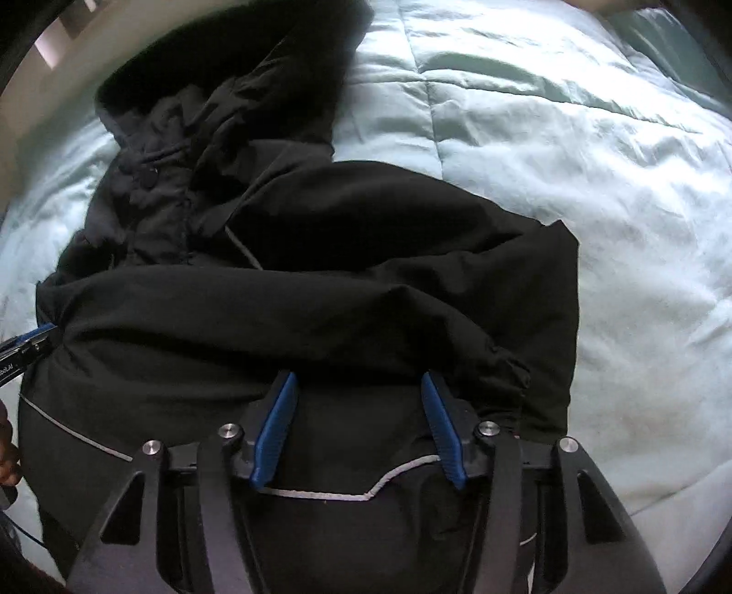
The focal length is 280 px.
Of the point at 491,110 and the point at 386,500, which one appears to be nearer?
the point at 386,500

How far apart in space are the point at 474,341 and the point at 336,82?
0.183m

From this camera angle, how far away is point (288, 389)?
0.097 meters

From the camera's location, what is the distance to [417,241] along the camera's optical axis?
0.117 metres

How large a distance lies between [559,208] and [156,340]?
221 mm

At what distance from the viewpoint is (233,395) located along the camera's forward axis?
0.102 m

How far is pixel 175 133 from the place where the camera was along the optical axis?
0.467 ft

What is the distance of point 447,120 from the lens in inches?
6.03

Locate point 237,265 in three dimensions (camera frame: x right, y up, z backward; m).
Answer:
(-0.062, 0.018, -0.127)

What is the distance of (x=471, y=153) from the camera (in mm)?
146

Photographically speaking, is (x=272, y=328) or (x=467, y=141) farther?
(x=467, y=141)

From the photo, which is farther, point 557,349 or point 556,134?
point 556,134

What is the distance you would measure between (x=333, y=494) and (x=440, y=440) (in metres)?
0.046

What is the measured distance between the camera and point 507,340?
10.4 cm

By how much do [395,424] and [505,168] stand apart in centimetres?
15.3

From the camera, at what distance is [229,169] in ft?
0.408

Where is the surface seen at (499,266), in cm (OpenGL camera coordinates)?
(5.5, 1.4, -10.3)

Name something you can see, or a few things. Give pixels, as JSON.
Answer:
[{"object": "quilt", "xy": [594, 160]}]
